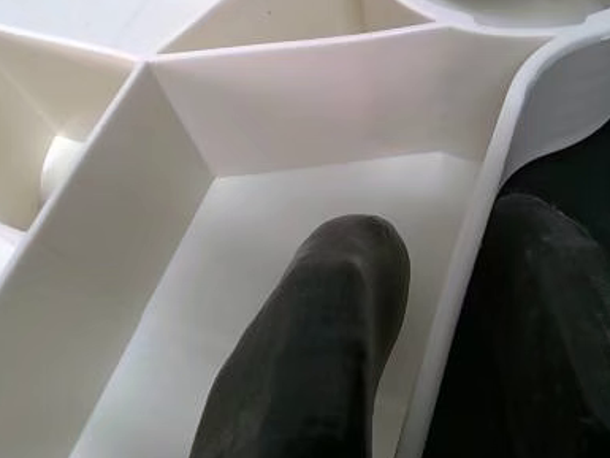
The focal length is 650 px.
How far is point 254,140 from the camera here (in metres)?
0.13

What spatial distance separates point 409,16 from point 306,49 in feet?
0.06

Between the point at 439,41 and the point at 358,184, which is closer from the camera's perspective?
the point at 439,41

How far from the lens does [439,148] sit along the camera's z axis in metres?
0.12

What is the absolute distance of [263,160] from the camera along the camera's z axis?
0.442 ft

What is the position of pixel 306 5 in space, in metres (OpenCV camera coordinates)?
(0.000, -0.045, 0.127)

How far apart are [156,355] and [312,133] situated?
0.165 feet

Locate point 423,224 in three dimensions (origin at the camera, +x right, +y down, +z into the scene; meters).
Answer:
(0.021, -0.001, 0.112)

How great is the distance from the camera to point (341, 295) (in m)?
0.07

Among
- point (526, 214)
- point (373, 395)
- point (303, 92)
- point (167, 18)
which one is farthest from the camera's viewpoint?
point (167, 18)

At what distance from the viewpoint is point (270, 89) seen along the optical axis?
0.378 feet

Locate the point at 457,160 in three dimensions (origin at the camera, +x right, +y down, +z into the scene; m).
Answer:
(0.028, -0.012, 0.115)

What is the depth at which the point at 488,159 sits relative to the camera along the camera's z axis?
8.6cm

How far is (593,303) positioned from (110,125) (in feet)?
0.27

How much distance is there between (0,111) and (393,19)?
0.273 ft

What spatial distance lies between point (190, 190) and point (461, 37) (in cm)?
6.5

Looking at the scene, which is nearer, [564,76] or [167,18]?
[564,76]

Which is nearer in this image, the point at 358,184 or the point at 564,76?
the point at 564,76

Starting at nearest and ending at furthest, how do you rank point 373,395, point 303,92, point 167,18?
1. point 373,395
2. point 303,92
3. point 167,18

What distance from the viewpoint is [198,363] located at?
0.12 m

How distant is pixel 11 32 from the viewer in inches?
5.11

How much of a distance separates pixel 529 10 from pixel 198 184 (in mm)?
76

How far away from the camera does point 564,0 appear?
121 millimetres
